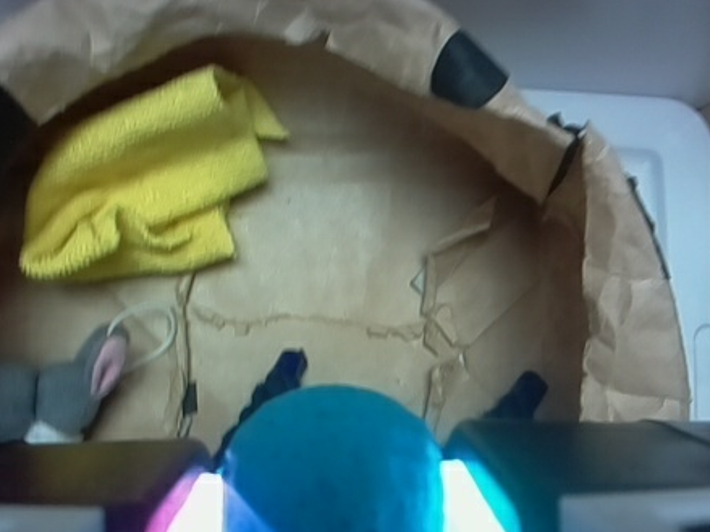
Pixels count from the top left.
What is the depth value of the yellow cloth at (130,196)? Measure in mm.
212 mm.

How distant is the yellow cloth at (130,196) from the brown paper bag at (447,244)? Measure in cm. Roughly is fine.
14 cm.

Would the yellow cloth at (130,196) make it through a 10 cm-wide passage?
Yes.

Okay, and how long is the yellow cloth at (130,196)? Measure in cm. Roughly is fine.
11 cm.

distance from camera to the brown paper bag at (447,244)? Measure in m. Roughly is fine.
0.24 m.

